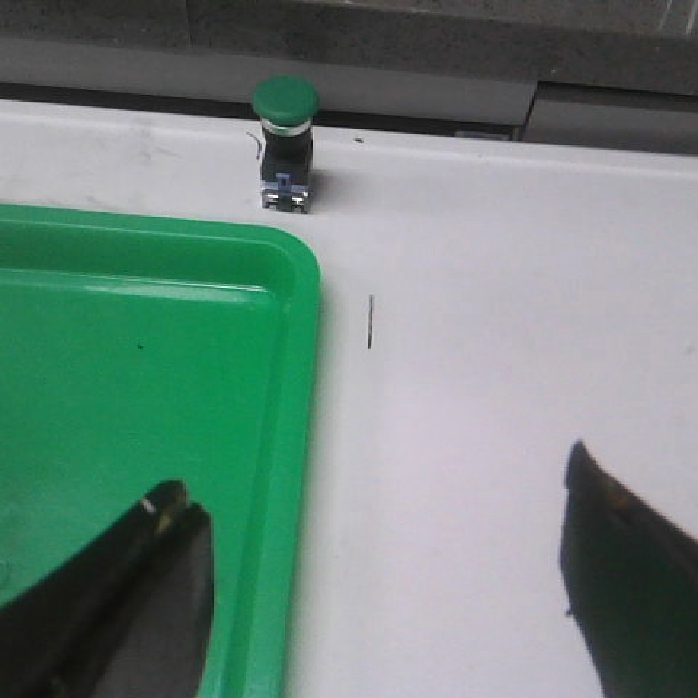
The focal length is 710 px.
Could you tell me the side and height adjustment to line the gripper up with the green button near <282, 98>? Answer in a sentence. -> In the wrist camera view, aligning the jaws with the green button near <282, 98> takes a move of 5.3 centimetres left and 5.2 centimetres up.
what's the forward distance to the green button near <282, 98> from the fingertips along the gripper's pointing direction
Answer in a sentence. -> Along where the gripper points, the separation between its tips and the green button near <282, 98> is 32.5 centimetres.
